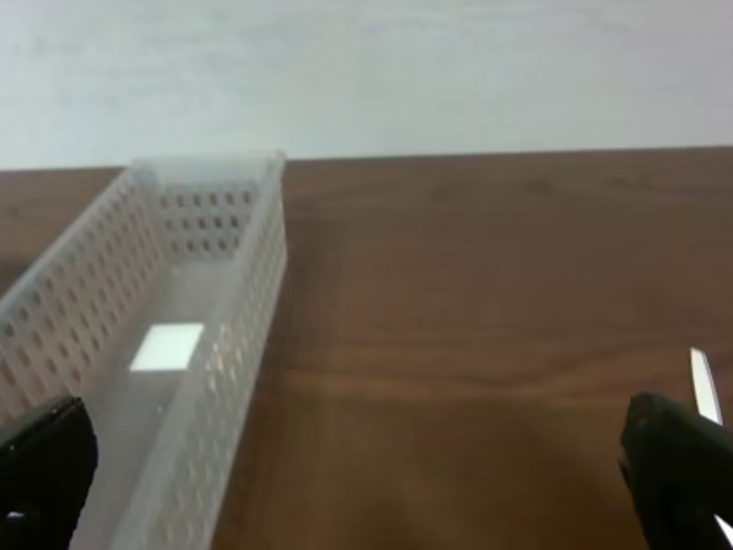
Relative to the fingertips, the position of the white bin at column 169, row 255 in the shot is higher.
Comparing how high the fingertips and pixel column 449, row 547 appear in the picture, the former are higher.
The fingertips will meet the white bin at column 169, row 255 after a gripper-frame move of 144 mm left, 130 mm down and 327 mm forward.
